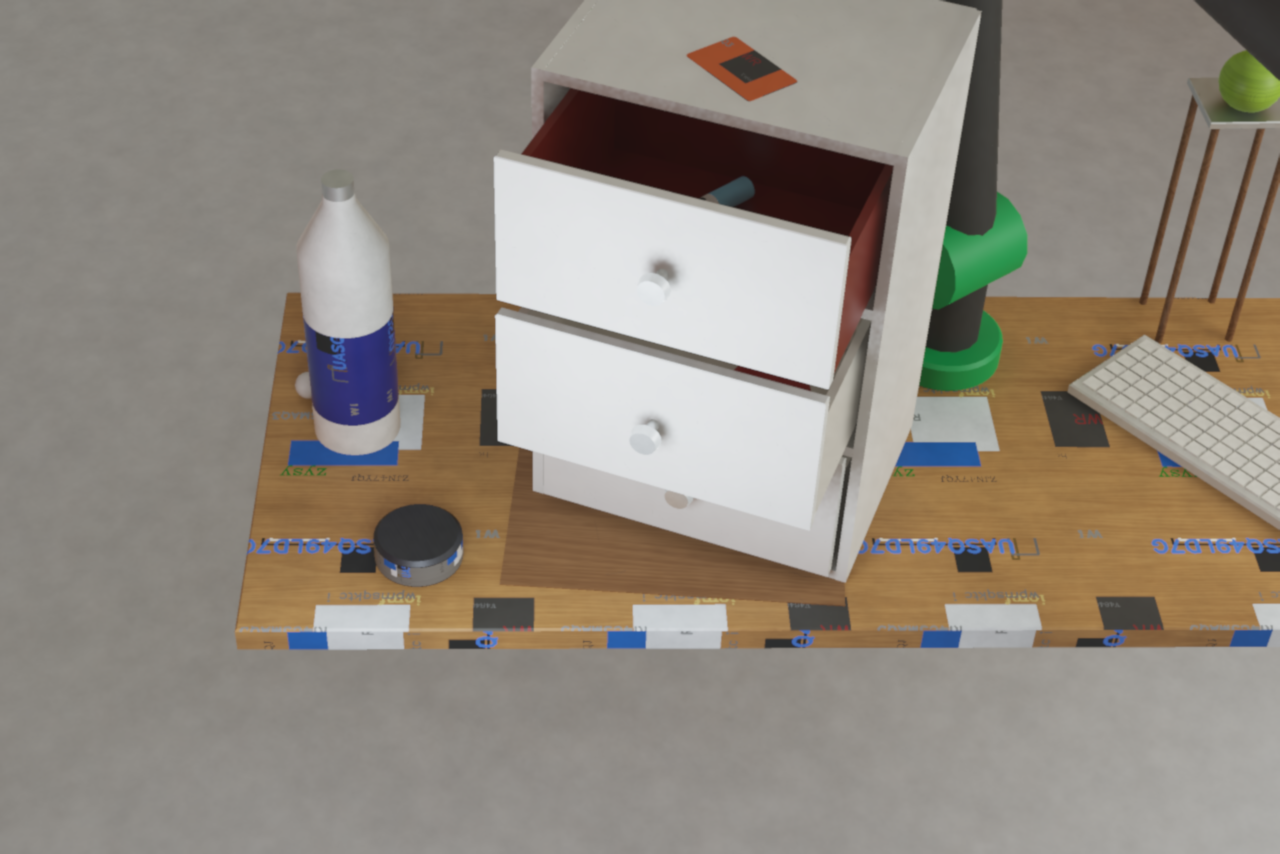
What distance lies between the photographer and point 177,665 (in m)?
2.81

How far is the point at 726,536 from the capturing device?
194.8cm

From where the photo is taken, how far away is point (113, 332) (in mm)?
3335

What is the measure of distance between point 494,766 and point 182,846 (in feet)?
1.36

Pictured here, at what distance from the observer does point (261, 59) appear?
3956mm

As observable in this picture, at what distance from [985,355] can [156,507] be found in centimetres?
142.4

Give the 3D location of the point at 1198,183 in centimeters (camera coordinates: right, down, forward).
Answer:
(57.6, -25.1, 208.6)

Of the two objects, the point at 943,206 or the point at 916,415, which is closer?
the point at 943,206

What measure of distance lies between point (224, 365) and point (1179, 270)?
1682mm

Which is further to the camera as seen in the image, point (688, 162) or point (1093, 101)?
point (1093, 101)

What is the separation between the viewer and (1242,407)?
212.9cm

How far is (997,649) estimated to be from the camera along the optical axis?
113.59 inches

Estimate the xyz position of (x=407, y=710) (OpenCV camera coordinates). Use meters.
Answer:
(-0.318, 0.388, 2.768)

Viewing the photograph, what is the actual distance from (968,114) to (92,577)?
1557mm

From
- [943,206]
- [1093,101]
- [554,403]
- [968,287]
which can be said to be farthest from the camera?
[1093,101]

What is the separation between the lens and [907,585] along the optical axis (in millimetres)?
1947

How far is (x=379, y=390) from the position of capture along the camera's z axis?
6.602 feet
